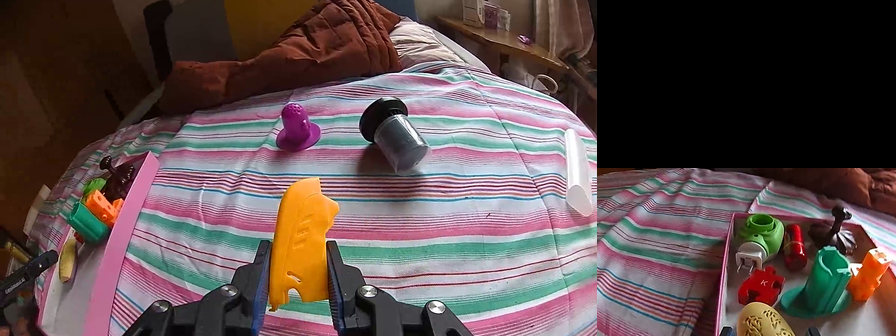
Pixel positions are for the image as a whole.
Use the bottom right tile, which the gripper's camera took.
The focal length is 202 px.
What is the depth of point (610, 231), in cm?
23.3
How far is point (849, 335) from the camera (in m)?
0.175
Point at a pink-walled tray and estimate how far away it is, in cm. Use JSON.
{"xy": [721, 285], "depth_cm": 16.5}
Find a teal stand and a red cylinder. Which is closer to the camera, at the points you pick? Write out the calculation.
Teal stand: pixel (823, 285), depth ≈ 16.0 cm
Red cylinder: pixel (795, 247), depth ≈ 21.8 cm
Comparison: 16.0 < 21.8
Closer: teal stand
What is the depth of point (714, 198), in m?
0.341
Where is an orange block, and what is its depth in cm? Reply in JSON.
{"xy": [868, 275], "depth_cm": 18.1}
